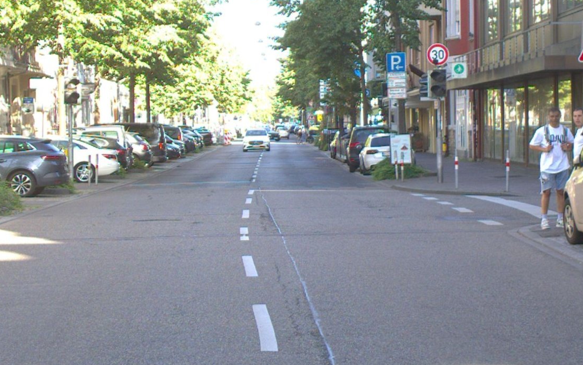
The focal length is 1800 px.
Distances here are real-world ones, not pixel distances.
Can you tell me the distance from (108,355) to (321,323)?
233 centimetres

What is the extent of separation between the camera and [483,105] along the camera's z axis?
248 feet

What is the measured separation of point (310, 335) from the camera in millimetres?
13095

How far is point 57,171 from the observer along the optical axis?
4223 cm

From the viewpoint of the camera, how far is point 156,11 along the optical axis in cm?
6058

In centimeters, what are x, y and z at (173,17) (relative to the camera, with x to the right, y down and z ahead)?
(-475, -658, 7215)

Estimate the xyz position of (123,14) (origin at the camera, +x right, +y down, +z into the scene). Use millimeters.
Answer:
(-5365, -5318, 57496)

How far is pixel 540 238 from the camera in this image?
24.5 m

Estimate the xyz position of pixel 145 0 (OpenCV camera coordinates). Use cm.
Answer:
(-494, -608, 6072)

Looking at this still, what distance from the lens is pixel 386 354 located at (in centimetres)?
1222

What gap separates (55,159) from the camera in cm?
4230

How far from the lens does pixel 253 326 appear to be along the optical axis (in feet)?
44.9

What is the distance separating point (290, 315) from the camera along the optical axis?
14.4m
